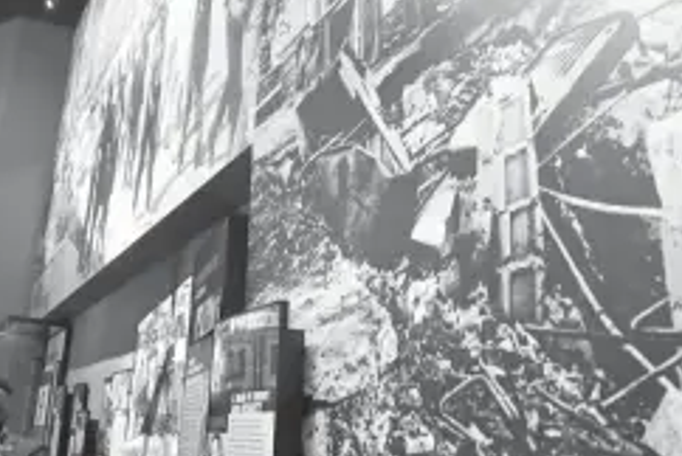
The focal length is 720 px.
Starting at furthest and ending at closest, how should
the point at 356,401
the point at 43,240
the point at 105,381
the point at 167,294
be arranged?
the point at 43,240, the point at 105,381, the point at 167,294, the point at 356,401

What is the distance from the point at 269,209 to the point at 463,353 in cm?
126

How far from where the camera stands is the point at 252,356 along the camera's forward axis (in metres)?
2.55

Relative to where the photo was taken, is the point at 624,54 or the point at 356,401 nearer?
the point at 624,54

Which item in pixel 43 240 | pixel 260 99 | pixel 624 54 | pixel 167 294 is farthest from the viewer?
pixel 43 240

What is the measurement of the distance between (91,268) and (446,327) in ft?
15.1

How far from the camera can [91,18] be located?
27.9 feet

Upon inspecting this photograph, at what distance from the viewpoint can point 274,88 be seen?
9.61 ft

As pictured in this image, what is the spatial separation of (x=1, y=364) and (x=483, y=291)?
7479 millimetres

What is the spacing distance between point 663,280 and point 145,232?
3.53 meters

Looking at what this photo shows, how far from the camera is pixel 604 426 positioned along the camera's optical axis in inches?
54.6

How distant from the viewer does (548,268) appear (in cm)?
154

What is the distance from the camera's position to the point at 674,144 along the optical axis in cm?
130

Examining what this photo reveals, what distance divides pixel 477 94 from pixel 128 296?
444 cm

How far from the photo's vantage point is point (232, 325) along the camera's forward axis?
8.87 ft

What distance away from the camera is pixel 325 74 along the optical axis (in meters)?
2.55

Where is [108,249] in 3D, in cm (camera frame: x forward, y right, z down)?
(537, -179, 14)

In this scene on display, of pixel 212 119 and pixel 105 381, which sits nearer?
pixel 212 119

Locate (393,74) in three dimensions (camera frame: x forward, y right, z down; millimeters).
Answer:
(2164, 149, -475)

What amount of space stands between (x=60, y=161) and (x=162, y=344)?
5.50 meters

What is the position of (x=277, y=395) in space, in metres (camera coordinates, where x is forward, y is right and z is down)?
(2.37, -0.22, 0.52)

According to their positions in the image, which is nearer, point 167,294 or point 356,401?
point 356,401

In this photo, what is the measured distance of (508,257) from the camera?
1.65m
